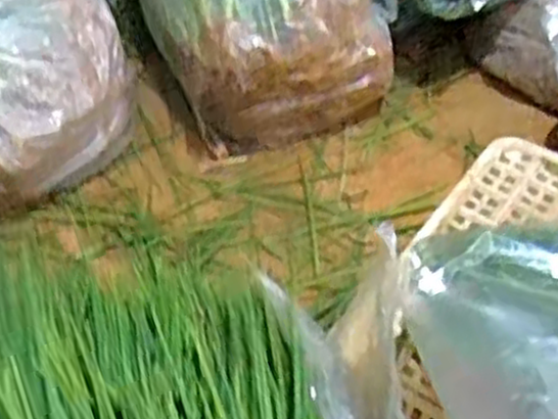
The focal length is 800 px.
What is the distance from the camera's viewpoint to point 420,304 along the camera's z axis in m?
0.595

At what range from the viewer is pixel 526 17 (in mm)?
1241

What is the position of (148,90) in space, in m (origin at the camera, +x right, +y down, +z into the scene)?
(-0.204, -0.186, 1.245)

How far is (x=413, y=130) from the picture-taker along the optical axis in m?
1.220

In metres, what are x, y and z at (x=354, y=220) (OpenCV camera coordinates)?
(0.101, 0.015, 1.092)

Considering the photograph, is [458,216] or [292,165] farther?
[292,165]

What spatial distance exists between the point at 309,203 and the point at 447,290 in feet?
1.754

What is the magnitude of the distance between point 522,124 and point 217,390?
809 millimetres

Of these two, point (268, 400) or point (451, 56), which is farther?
point (451, 56)

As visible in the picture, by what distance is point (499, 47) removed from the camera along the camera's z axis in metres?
1.293

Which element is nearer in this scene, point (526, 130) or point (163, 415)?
point (163, 415)

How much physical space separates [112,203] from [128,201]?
0.021 metres

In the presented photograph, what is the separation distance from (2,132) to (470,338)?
637 mm

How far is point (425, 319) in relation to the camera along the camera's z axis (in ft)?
1.946

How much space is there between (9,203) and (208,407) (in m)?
0.459

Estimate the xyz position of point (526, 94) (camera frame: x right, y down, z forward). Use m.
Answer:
(0.386, -0.180, 1.275)

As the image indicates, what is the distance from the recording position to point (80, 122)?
1035mm

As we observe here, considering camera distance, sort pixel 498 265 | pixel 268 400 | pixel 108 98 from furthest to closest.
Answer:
pixel 108 98
pixel 268 400
pixel 498 265

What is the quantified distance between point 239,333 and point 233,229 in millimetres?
336

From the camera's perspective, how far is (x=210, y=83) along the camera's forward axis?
41.89 inches

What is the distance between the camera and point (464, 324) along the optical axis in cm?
57.7

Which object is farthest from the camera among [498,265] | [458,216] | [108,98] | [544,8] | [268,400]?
[544,8]

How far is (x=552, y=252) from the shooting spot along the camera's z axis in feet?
1.974
